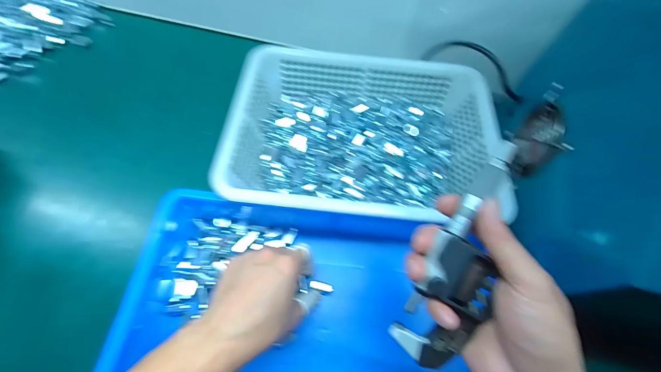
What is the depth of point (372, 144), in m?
0.33
